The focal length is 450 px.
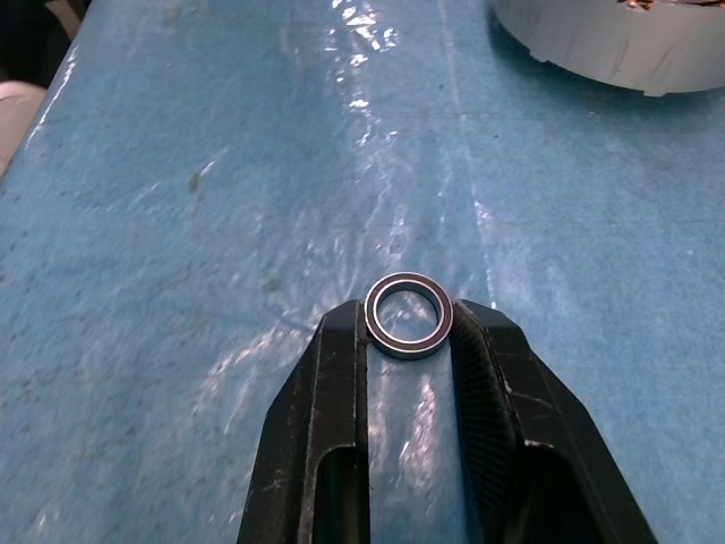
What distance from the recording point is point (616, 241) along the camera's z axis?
0.370 ft

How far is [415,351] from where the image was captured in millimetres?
95

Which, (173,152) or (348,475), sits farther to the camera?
(173,152)

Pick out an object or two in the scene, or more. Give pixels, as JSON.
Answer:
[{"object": "small dark-rimmed ring", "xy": [408, 314]}]

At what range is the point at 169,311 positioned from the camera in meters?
0.10

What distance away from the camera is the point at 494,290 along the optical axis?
107 mm

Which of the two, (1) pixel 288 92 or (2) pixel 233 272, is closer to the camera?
(2) pixel 233 272

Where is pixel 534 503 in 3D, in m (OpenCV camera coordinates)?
(0.025, 0.032, 0.064)

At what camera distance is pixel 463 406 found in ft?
0.28

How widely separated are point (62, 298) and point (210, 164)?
51mm

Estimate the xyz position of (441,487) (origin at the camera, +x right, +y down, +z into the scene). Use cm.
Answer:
(1.6, 4.0, 8.4)

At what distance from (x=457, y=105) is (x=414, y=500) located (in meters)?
0.11

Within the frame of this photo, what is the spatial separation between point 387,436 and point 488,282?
4.4 centimetres

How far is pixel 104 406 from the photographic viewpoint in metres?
0.09

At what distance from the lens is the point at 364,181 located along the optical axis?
4.84 inches

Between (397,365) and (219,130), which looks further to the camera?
(219,130)

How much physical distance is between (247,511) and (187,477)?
0.04 metres

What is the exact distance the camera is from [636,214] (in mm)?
117
